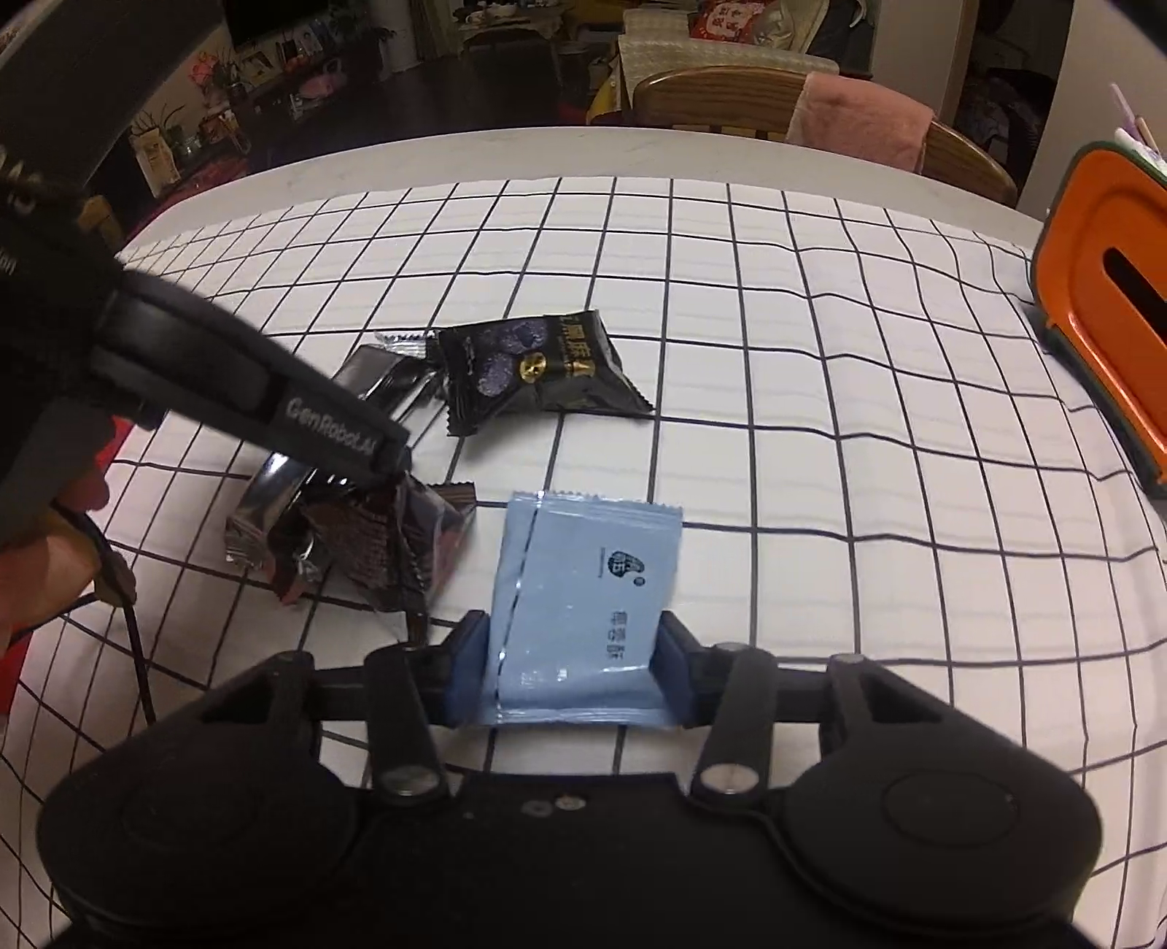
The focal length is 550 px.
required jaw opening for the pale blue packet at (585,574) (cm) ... 4.5
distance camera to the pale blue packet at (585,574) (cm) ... 14.9
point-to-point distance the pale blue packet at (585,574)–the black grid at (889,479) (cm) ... 13.4
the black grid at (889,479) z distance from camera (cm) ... 19.2
